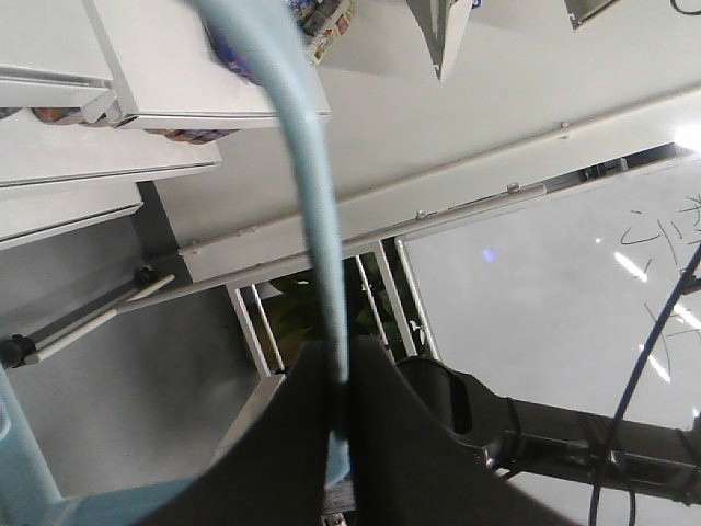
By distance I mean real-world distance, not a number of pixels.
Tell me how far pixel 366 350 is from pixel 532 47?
1.49 metres

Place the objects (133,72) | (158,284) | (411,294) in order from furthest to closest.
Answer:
1. (158,284)
2. (411,294)
3. (133,72)

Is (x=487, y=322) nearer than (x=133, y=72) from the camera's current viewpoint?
No

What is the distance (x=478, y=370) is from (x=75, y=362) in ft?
3.22

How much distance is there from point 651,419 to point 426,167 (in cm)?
82.3

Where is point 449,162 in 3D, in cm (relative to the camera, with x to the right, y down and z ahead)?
(32.3, -22.1, 153.3)

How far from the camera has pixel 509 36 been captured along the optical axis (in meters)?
1.41

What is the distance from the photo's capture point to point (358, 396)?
9.4 cm

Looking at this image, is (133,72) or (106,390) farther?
(106,390)

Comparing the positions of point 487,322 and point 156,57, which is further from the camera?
point 487,322

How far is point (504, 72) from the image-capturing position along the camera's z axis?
4.715ft

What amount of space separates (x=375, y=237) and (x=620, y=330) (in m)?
0.56

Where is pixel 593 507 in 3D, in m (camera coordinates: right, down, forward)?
(0.211, 0.220, 0.446)

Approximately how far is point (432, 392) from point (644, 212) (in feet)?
2.91

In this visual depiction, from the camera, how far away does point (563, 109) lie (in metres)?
1.44

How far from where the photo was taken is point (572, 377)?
1.20m

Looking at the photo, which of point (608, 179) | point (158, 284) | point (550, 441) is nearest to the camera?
point (550, 441)

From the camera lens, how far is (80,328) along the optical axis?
51.73 inches

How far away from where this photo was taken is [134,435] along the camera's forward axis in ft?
4.92

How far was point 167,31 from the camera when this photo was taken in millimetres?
589

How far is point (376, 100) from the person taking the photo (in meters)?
1.52

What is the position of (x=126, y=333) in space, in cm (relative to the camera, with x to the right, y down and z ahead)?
(-59.9, 26.7, 155.6)

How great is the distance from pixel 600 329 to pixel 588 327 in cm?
2.5
